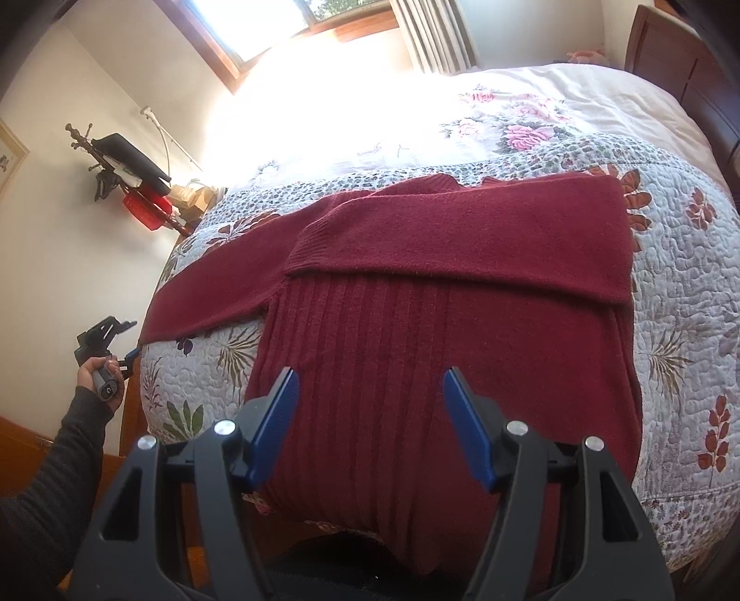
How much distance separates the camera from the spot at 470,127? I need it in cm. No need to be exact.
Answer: It's roughly 70 cm from the lens.
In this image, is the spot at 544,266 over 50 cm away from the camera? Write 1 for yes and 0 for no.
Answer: 0
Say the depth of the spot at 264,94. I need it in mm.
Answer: That's 1577 mm.
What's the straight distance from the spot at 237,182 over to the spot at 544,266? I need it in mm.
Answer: Roughly 1312 mm.
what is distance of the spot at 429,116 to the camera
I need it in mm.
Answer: It's about 817 mm away.
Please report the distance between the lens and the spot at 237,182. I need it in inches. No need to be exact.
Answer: 45 in.
